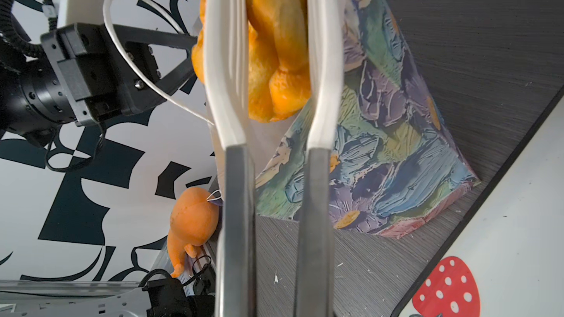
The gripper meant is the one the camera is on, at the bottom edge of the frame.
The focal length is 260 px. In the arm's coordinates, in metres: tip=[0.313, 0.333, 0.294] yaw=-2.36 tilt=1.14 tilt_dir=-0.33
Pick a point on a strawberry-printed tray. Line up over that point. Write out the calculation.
Strawberry-printed tray: pixel (530, 310)
Spot straight below the gripper: (455, 310)
Gap right in the picture ≈ 0.057 m
Gap up in the picture ≈ 0.000 m
Picture right, in the arm's axes = (cos(yaw), sin(yaw)) = (cos(-2.36), sin(-2.36)) = (-0.710, -0.704)
Picture up, in the arm's axes = (-sin(yaw), cos(yaw)) = (0.704, -0.710)
Move = gap right · picture right + gap up · picture up = 0.057 · (-0.710, -0.704) + 0.000 · (0.704, -0.710) = (-0.040, -0.040) m
Target = tip + move = (0.313, 0.333) + (-0.040, -0.040) = (0.273, 0.293) m
Length of the move = √((-0.040)² + (-0.040)²) = 0.057 m
Lined up already (within 0.02 m)? 0.057 ≥ 0.02, so no
